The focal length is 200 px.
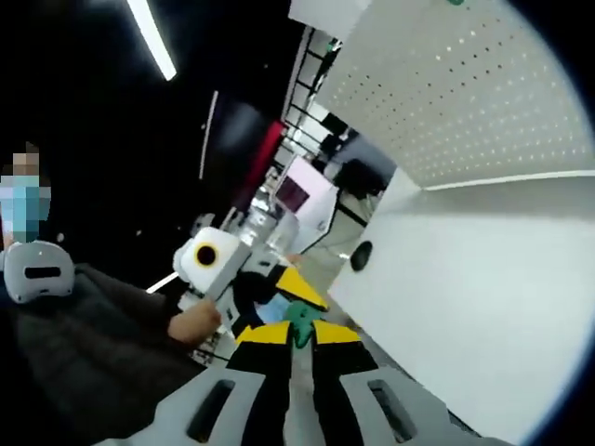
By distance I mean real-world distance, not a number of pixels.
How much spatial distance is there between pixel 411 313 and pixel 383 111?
1.276 feet

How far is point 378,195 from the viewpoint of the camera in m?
2.596

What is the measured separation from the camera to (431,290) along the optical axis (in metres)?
0.287

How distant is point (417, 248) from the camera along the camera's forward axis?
38.2 cm

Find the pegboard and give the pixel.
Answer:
[465, 102]

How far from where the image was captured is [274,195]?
3.523 ft

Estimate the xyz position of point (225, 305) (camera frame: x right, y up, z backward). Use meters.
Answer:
(-0.082, -0.082, -0.193)

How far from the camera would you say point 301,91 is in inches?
158.89

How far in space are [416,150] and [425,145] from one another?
0.033 m

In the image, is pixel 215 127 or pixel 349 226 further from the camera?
pixel 349 226

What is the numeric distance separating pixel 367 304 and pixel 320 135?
571.0 cm

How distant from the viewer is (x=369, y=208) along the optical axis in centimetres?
267.4

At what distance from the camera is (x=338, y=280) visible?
629 mm

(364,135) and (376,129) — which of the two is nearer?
(376,129)

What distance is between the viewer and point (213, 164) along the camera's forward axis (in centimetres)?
86.7

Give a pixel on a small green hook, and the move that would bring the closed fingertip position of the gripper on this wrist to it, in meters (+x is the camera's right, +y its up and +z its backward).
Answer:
(299, 322), offset (-0.012, -0.008, 0.003)

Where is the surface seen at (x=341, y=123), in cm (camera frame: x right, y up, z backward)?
(62.4, 164.4, -266.2)

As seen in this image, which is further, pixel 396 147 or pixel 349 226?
pixel 349 226

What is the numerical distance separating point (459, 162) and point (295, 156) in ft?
2.247
